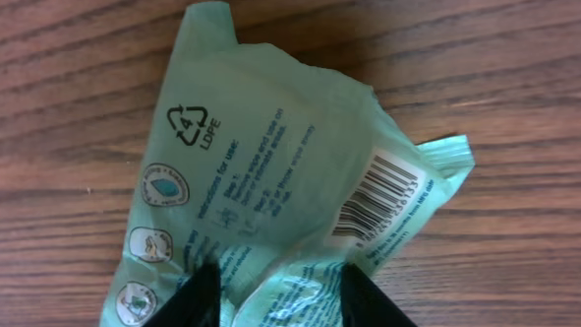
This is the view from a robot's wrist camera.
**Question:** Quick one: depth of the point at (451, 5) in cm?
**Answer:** 8.0

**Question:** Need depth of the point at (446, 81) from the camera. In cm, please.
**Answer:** 8.7

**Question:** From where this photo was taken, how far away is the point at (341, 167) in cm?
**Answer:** 7.9

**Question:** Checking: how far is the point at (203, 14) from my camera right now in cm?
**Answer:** 7.9

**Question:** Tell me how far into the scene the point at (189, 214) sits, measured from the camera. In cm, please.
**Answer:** 8.1

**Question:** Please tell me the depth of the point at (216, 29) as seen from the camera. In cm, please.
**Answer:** 7.9

